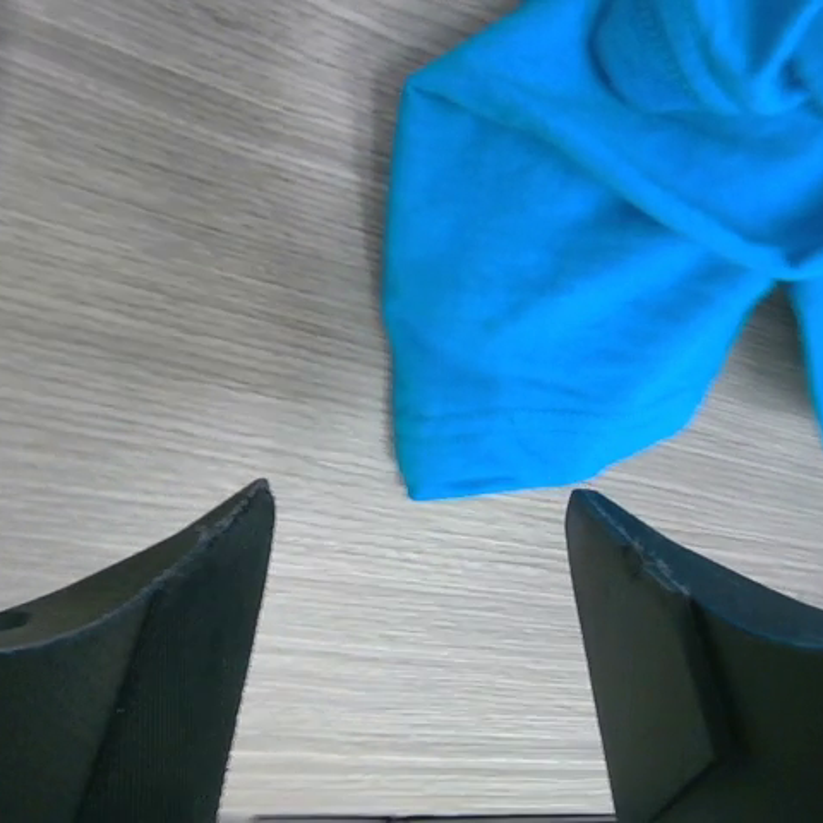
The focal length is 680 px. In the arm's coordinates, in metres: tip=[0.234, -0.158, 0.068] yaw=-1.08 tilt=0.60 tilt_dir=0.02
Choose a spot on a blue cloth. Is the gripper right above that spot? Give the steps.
Blue cloth: pixel (618, 167)
Where the gripper would land: (371, 413)
Gap right in the picture ≈ 0.059 m
Gap up in the picture ≈ 0.070 m
Picture right, in the arm's axes = (cos(yaw), sin(yaw)) = (cos(-1.08), sin(-1.08)) = (0.471, -0.882)
Picture up, in the arm's axes = (-sin(yaw), cos(yaw)) = (0.882, 0.471)
Move = gap right · picture right + gap up · picture up = 0.059 · (0.471, -0.882) + 0.070 · (0.882, 0.471) = (0.090, -0.019) m
Target = tip + move = (0.234, -0.158) + (0.090, -0.019) = (0.324, -0.177) m
Length of the move = √(0.090² + (-0.019)²) = 0.092 m
Lined up (within 0.02 m)? 0.092 ≥ 0.02, so no
